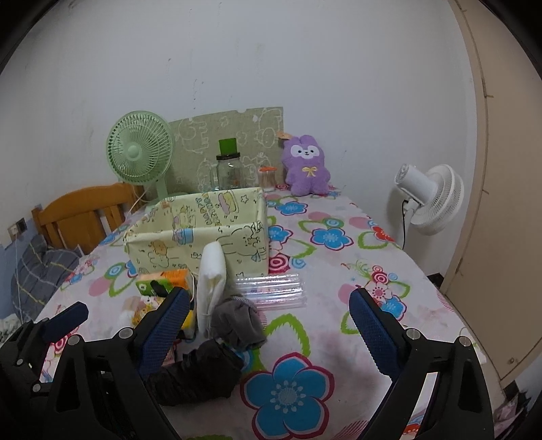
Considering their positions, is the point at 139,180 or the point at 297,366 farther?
the point at 139,180

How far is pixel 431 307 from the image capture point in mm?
197

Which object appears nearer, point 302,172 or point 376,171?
point 302,172

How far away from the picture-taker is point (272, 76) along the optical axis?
55.5cm

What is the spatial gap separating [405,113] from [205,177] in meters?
0.837

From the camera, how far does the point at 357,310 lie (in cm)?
10.2

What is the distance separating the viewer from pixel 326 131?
65.2 cm

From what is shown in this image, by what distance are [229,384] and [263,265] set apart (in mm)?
150

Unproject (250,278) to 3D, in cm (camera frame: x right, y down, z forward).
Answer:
(-2.4, 5.9, 25.7)

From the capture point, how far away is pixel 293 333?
0.206 meters

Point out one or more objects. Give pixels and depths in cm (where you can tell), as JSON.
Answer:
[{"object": "flowered tabletop", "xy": [338, 270], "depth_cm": 29.1}, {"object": "clear plastic sleeve", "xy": [271, 289]}, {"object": "grey sock", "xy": [236, 320], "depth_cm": 17.8}]

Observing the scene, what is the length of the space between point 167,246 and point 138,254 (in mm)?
52

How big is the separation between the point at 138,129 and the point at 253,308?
514 millimetres

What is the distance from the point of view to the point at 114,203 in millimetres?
678

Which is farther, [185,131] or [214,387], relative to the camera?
[185,131]

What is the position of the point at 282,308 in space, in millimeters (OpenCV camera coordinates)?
(16, 92, 241)

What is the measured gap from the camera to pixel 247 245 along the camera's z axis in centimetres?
24.1

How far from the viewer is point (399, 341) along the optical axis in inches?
2.43
